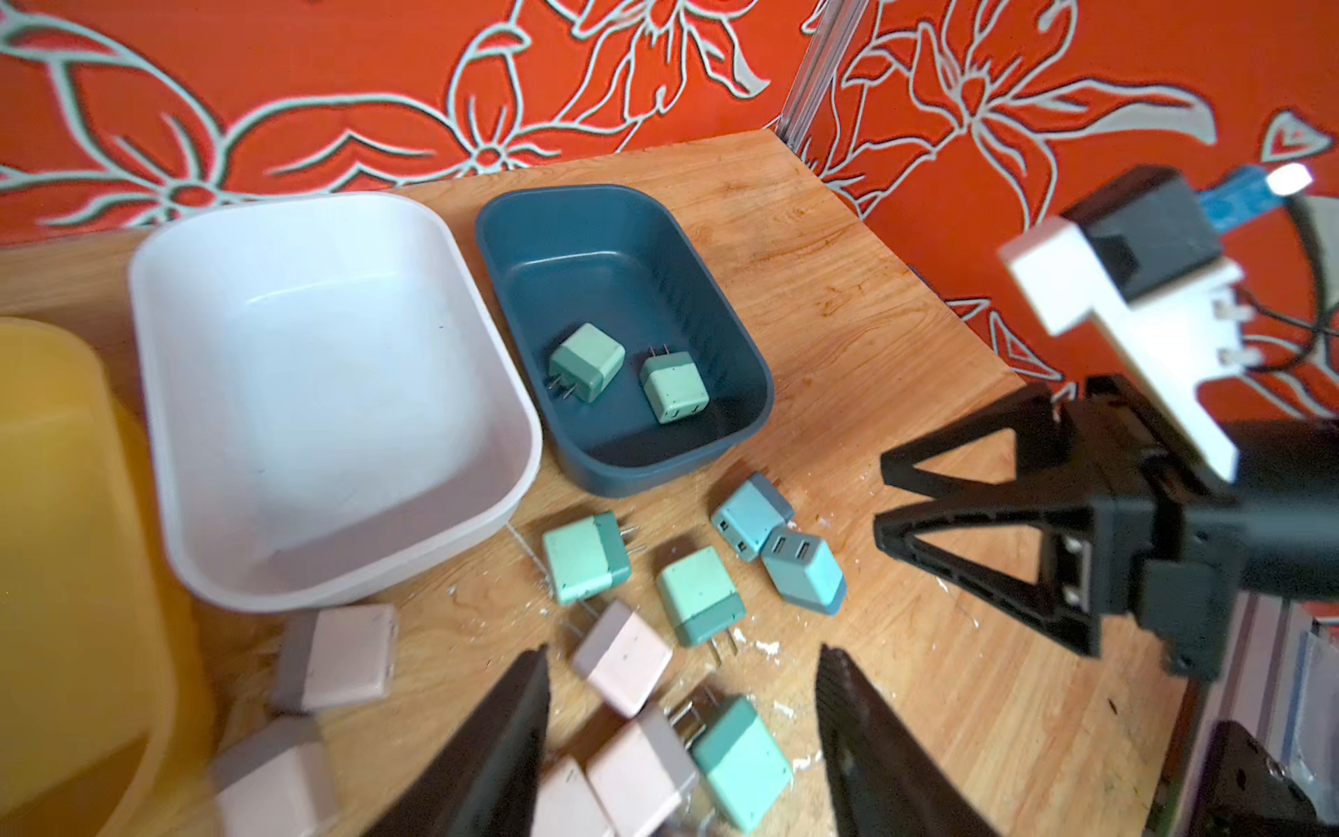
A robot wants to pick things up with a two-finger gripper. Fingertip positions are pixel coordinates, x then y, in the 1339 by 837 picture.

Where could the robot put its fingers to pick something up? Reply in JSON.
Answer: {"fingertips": [[651, 351], [683, 448]]}

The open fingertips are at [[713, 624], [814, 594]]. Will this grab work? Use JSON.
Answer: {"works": false, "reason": "finger_hits_object"}

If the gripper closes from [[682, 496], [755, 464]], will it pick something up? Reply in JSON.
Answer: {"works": false, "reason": "slips"}

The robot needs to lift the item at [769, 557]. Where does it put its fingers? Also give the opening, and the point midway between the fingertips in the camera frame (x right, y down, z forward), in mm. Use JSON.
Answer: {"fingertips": [[746, 594], [809, 520]], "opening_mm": 73, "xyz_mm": [69, 94, 314]}

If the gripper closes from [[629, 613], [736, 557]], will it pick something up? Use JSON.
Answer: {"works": false, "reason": "blocked"}

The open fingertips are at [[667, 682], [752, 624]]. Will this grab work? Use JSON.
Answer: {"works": false, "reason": "slips"}

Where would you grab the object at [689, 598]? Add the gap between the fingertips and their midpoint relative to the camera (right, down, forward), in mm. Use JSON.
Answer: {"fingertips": [[673, 536], [718, 672]], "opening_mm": 82, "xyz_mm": [12, 118, 304]}

